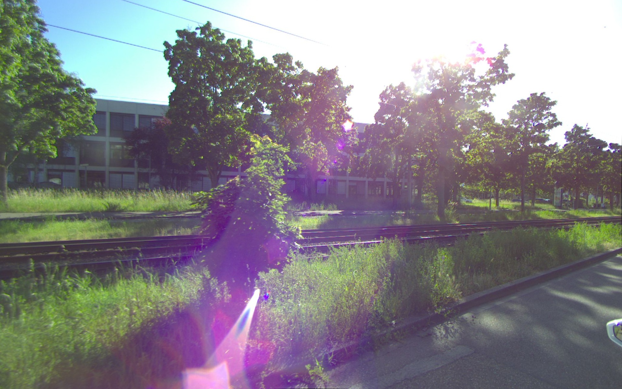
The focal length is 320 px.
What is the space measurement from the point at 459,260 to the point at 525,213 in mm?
25024

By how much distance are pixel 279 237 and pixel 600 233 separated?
13.1 m

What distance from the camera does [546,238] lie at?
29.5 feet

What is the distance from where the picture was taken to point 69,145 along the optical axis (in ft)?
142

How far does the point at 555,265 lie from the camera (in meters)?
6.76

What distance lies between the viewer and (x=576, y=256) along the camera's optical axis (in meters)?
7.79

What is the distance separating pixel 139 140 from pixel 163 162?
9076 mm

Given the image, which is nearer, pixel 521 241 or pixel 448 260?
pixel 448 260

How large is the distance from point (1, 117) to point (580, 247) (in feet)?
57.4

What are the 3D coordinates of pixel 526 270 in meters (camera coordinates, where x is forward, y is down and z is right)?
(6.13, 1.36, 4.10)

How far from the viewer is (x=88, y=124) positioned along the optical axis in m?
22.6

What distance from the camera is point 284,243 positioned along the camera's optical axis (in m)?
3.70

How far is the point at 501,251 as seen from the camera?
22.5 ft

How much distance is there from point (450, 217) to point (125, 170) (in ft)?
143

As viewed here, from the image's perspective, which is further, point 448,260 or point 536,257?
point 536,257

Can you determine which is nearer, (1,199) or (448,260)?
(448,260)

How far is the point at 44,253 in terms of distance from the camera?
7727 mm

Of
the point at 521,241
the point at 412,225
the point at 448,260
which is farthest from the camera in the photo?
the point at 412,225

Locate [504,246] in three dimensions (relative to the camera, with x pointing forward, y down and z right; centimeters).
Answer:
(711, 107, 426)

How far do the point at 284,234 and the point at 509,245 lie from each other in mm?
6329

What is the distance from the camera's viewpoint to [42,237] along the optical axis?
9598 millimetres

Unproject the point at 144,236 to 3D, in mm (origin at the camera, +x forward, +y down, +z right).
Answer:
(10839, 1299, -5721)

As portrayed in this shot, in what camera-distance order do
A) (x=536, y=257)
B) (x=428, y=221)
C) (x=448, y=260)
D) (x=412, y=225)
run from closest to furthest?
(x=448, y=260) < (x=536, y=257) < (x=412, y=225) < (x=428, y=221)
